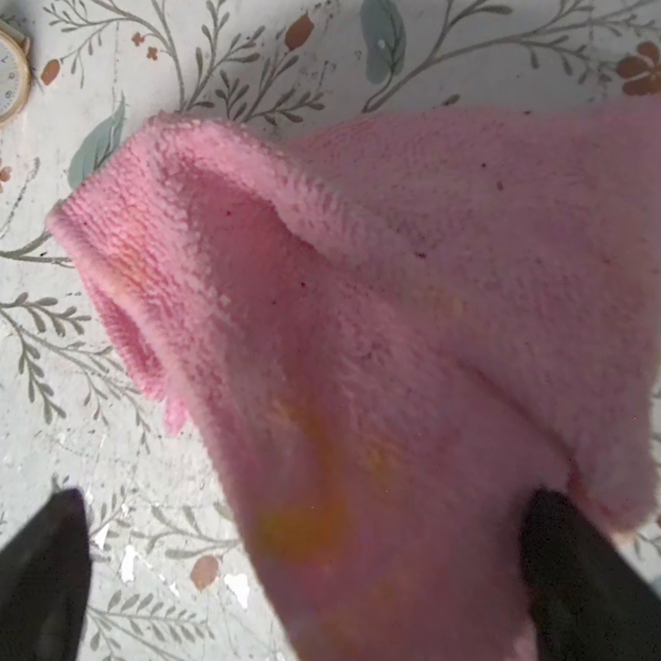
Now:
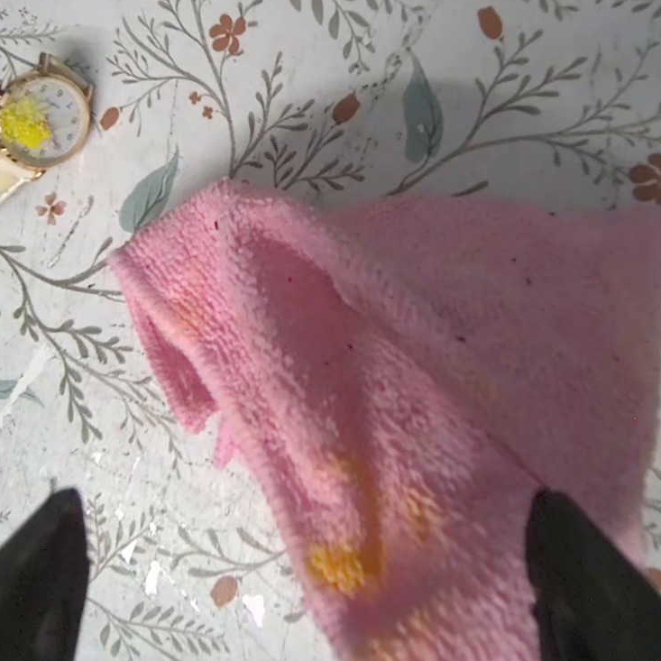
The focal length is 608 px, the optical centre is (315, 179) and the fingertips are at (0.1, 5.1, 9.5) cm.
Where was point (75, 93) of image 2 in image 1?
[9, 46]
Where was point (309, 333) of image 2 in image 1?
[250, 270]
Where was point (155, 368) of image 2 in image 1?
[113, 335]
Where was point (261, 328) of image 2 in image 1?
[192, 267]
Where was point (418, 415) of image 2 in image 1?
[379, 350]
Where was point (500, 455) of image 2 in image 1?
[473, 385]
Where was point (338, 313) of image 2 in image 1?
[286, 247]
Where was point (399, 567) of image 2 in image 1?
[359, 525]
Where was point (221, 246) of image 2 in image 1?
[152, 185]
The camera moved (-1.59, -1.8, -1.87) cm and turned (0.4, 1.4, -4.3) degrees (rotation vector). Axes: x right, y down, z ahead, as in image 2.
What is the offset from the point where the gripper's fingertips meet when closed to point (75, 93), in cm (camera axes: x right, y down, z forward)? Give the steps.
Same point in image 1: (9, 46)
Lens distortion: small
With the camera's turn undone = (9, 46) rotated by (-0.4, -1.4, 4.3) degrees = (2, 25)
Parallax in x = 2 - 75 = -73 px
Pixels from centre = 2 - 315 = -313 px
Depth = (focal length · move right - pixels from centre · move ahead) / parallax = (608 · (-1.59) - (-313) · (-1.87)) / (-73) = (-966.72 - 585.31) / (-73) = -1552.03 / (-73) = 21.3 cm
Right of the camera ≈ -8.4 cm
Down from the camera ≈ -2.8 cm
Offset = (right, down, depth) - fingertips = (-8.4, -2.8, 21.3) - (0.1, 5.1, 9.5) = (-8.5, -7.9, 11.8) cm
Would the fingertips close on that exact spot? no
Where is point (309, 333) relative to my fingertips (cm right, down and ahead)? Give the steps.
Same point in image 1: (250, 270)
Lens distortion: small
With the camera's turn undone = (250, 270) rotated by (-0.4, -1.4, 4.3) degrees = (228, 269)
Parallax in x = 228 - 309 = -81 px
Pixels from centre = 228 - 315 = -87 px
Depth = (focal length · move right - pixels from centre · move ahead) / parallax = (608 · (-1.59) - (-87) · (-1.87)) / (-81) = (-966.72 - 162.69) / (-81) = -1129.41 / (-81) = 13.9 cm
Right of the camera ≈ -0.2 cm
Down from the camera ≈ 3.3 cm
Offset = (right, down, depth) - fingertips = (-0.2, 3.3, 13.9) - (0.1, 5.1, 9.5) = (-0.3, -1.8, 4.4) cm
Would the fingertips close on that exact spot? no
